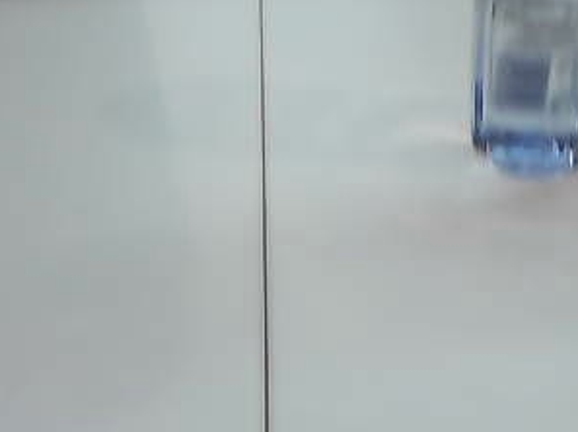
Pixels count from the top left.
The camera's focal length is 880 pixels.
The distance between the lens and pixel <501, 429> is 27.8 cm.
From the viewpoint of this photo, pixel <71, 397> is 30.9 cm away.
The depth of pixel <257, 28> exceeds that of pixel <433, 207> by 15.1 cm.
